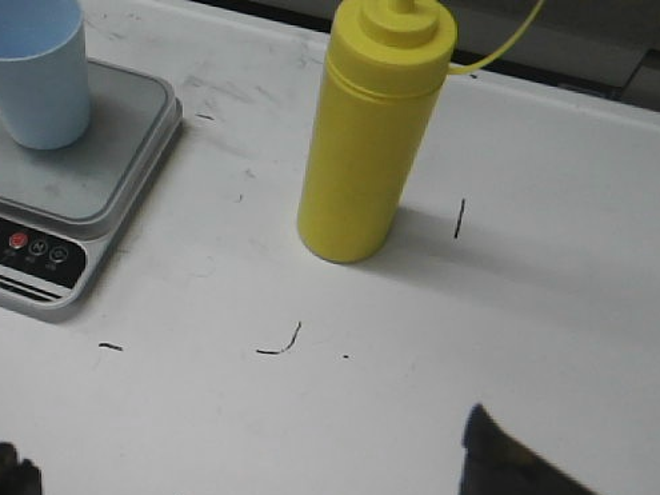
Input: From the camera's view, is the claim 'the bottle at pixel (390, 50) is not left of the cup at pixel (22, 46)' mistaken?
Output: No
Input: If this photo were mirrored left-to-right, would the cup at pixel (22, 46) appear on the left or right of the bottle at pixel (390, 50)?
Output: Right
